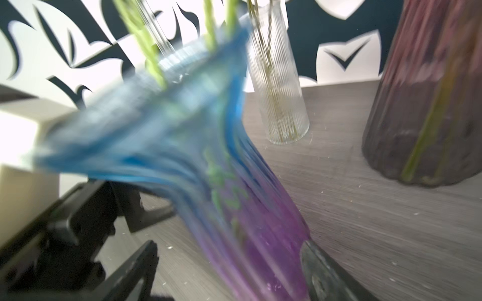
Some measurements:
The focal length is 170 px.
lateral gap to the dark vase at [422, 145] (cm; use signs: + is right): 19
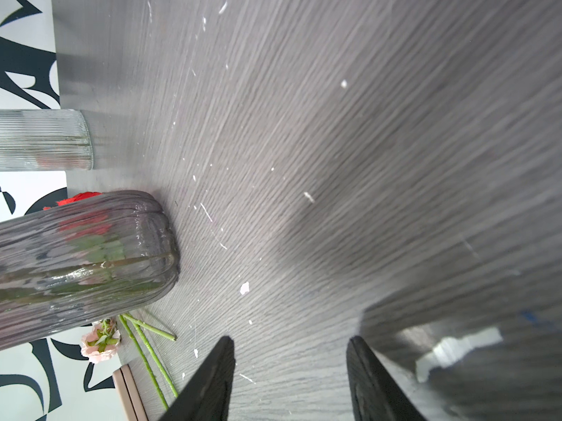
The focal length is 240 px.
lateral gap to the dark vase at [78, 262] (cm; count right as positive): -15
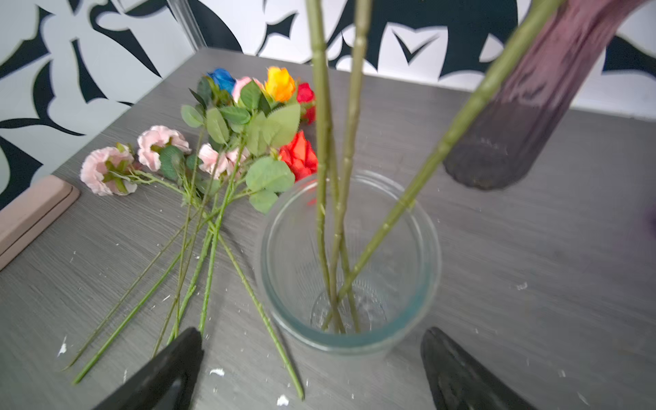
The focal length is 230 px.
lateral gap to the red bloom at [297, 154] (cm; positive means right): -2
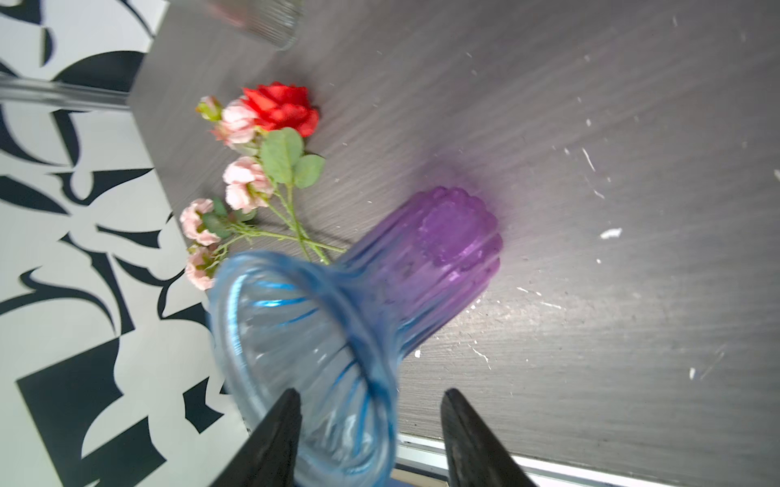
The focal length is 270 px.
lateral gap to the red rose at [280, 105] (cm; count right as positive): -11
